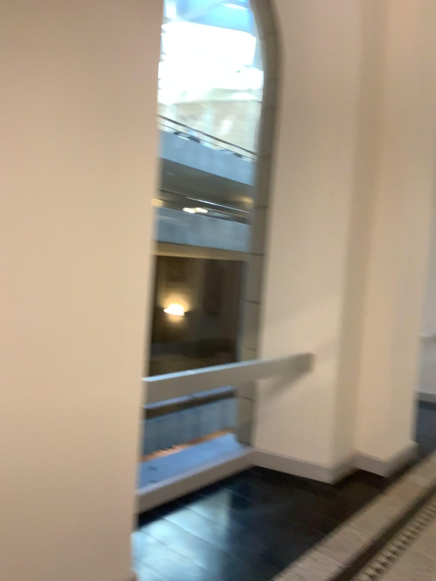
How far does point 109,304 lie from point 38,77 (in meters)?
0.89

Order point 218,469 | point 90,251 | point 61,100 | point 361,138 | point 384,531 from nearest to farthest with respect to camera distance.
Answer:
1. point 61,100
2. point 90,251
3. point 384,531
4. point 218,469
5. point 361,138

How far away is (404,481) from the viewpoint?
382cm

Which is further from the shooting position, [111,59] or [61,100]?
[111,59]

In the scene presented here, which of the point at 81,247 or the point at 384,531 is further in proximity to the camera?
the point at 384,531

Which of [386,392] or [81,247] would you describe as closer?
[81,247]

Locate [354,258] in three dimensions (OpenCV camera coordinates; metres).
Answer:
(1.09, -0.24, 3.92)

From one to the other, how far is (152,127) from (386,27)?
2823 millimetres

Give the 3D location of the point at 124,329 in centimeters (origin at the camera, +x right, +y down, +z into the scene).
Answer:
(-41, 17, 211)

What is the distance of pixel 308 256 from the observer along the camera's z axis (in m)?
3.79

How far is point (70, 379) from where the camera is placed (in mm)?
1921

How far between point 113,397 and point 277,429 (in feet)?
6.96

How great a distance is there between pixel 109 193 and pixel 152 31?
0.73 meters

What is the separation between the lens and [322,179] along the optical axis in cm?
374

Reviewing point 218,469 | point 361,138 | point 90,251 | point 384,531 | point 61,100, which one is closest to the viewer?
point 61,100

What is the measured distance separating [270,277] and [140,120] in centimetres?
206

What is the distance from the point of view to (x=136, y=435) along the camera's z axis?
2191mm

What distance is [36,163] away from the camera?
68.5 inches

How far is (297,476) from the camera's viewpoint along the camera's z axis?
3.71 m

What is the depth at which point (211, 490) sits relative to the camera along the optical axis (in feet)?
11.1

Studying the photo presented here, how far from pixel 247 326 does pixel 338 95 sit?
1.94 meters

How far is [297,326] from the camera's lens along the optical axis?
12.5 ft

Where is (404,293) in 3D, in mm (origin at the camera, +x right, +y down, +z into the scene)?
(1490, 32, 3908)
